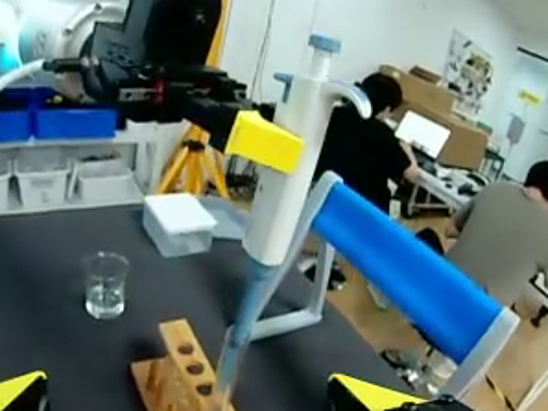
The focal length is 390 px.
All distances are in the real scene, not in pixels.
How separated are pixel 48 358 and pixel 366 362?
48.7cm

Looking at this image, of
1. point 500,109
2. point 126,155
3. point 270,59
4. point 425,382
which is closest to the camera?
point 425,382

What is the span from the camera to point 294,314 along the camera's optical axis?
0.635 meters

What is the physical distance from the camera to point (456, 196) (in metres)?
1.749

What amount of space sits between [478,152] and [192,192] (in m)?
2.824

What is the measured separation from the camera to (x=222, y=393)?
1.092 ft

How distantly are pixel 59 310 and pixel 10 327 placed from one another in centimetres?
8.5

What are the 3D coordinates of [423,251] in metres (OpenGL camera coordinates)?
(0.160, -0.044, -0.389)

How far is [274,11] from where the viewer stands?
2.586 meters

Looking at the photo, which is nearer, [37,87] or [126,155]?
[37,87]

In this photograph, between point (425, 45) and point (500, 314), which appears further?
point (425, 45)

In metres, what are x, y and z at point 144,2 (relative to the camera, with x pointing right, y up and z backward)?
(-0.076, 0.134, -0.218)

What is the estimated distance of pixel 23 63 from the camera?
28.4 centimetres

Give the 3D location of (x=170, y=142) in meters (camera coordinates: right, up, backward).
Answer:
(-0.682, 0.430, -2.536)

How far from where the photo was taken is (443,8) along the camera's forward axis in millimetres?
3516

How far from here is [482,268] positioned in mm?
1291

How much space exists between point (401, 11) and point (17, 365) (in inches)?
151.15

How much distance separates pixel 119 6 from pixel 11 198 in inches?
77.44

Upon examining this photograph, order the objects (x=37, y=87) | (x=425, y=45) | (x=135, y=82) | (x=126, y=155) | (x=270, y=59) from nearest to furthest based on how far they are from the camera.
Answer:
(x=135, y=82), (x=37, y=87), (x=126, y=155), (x=270, y=59), (x=425, y=45)

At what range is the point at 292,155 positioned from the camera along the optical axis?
0.719 feet

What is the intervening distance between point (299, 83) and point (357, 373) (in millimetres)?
496

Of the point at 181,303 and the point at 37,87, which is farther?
the point at 37,87

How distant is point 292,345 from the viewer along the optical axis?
1.924 feet
